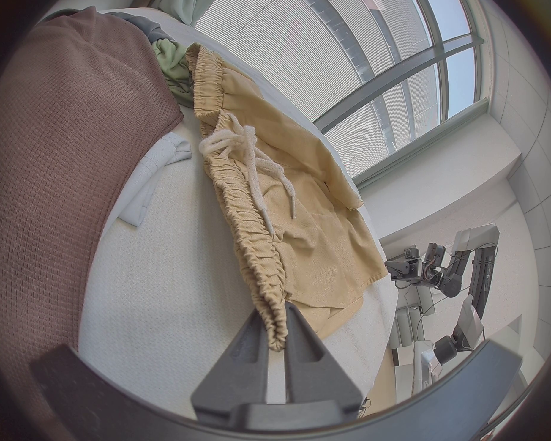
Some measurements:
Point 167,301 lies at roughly 67 mm from the camera.
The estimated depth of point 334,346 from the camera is 144 mm.
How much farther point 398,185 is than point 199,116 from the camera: 1511 mm.
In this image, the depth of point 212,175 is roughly 101 mm.
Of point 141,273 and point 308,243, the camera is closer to point 141,273.
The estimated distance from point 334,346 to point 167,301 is 185 mm.
